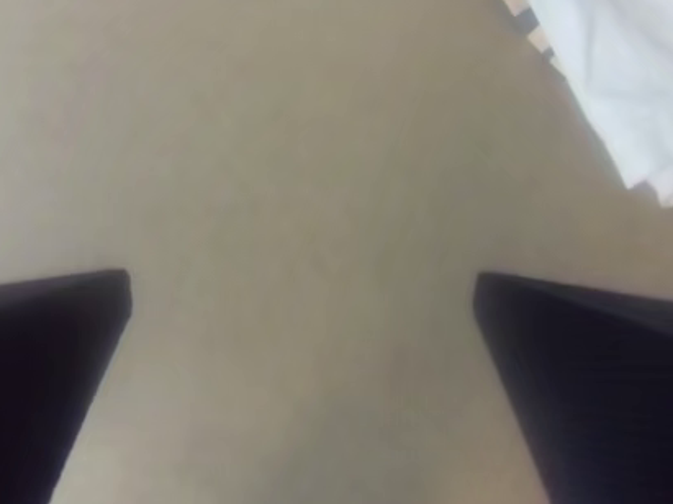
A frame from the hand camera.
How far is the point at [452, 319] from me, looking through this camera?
28.8 centimetres or so.
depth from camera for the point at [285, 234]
Close to 28.8 centimetres.
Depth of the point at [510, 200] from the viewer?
The camera is 29.9 centimetres from the point at [510, 200].
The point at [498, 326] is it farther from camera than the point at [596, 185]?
Nope.
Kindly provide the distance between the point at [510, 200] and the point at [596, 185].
~5.8 centimetres
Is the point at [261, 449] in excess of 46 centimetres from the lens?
Nope.
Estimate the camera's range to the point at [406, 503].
27.3 centimetres or so.
